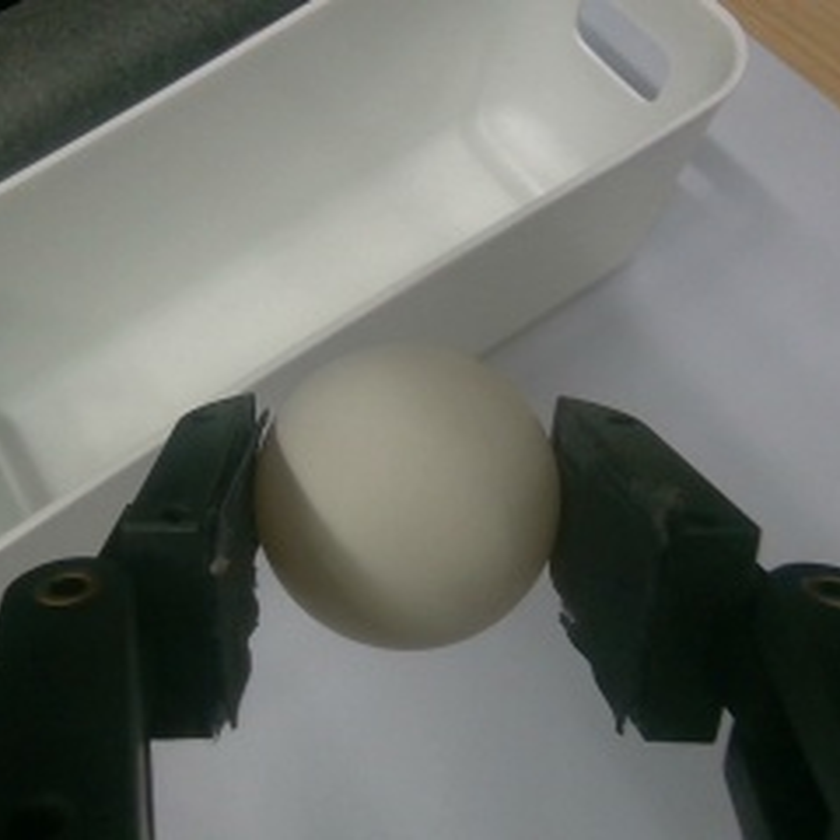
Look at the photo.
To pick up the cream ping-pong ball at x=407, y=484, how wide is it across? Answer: 0.037 m
